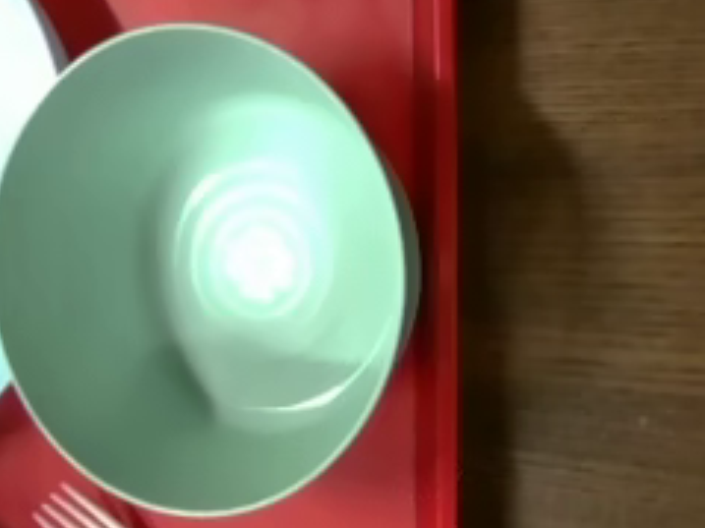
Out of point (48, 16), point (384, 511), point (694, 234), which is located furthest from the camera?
point (48, 16)

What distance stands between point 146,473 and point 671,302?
13.7 centimetres

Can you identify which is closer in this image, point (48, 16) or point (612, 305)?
point (612, 305)

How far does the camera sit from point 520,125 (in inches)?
9.63

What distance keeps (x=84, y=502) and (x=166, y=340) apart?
2.51 inches

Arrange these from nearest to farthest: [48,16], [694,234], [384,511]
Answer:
1. [694,234]
2. [384,511]
3. [48,16]

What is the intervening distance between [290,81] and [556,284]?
83mm

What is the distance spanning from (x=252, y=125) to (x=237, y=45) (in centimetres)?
4.3

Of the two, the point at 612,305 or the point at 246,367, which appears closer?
the point at 612,305

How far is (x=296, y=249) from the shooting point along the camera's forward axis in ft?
0.872

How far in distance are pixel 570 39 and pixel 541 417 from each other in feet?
0.309

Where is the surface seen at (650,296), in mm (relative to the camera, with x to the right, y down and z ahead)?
(71, 8, 234)

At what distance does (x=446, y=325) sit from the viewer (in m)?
0.238

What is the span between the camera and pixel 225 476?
245 mm

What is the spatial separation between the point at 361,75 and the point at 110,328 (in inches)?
4.00

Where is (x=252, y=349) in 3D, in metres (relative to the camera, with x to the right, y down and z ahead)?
(-0.029, 0.025, 0.274)

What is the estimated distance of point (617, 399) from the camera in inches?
9.38

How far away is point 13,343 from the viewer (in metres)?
0.251

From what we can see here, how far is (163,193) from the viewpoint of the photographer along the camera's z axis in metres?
0.279

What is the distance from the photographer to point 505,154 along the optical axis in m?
0.246

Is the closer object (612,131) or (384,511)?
(612,131)

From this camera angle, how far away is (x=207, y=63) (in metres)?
0.241

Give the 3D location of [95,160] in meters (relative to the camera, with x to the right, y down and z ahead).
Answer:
(-0.071, -0.029, 0.261)
